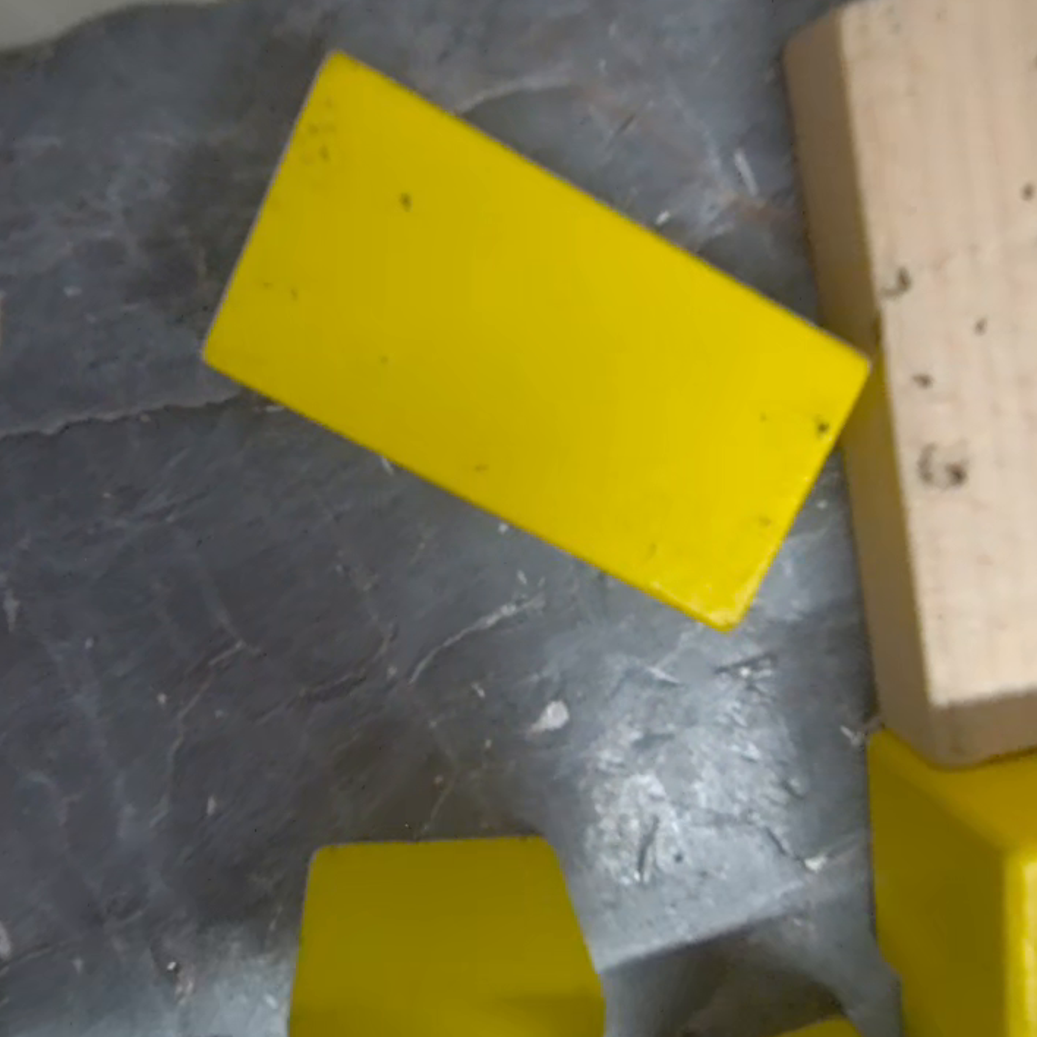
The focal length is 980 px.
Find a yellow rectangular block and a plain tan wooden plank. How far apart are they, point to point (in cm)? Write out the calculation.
Yellow rectangular block: at (454, 309), depth ≈ 9.4 cm
Plain tan wooden plank: at (943, 84), depth ≈ 9.4 cm
Offset in the image plane ≈ 5.1 cm
Depth offset = 9.4 − 9.4 = 0.0 cm
Total distance = √(offset in the image plane² + depth offset²) = √(5.1² + 0.0²) = 5.1 cm
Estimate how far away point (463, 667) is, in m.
0.115
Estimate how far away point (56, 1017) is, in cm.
11.9
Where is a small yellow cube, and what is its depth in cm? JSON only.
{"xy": [445, 974], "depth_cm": 9.0}
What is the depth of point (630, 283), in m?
0.095
